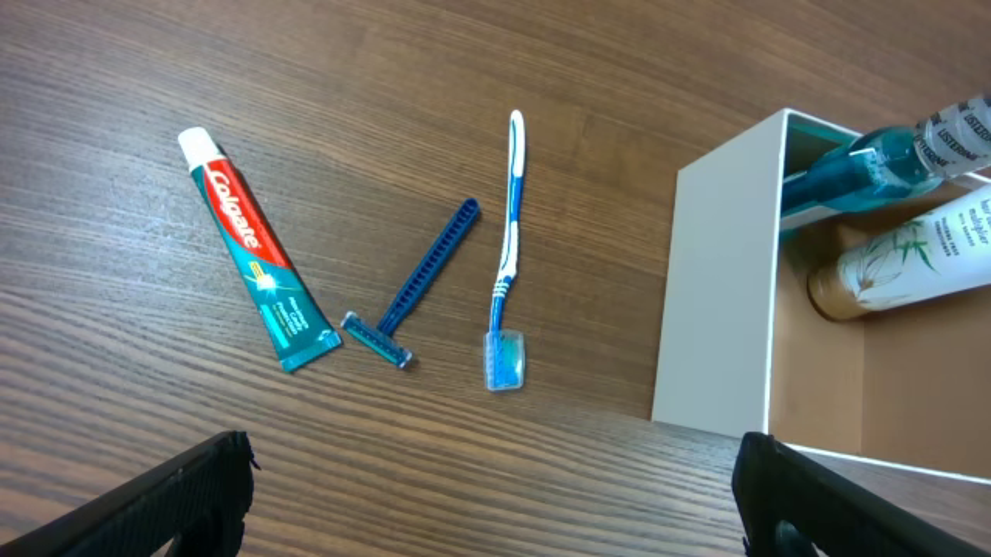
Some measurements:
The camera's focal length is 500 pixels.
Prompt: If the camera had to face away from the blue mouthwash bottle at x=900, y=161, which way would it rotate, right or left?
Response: Left.

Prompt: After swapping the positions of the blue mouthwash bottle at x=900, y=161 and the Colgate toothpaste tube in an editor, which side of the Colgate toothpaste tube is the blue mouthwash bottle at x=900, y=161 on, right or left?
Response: Left.

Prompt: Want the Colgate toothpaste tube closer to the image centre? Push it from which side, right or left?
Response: Left.

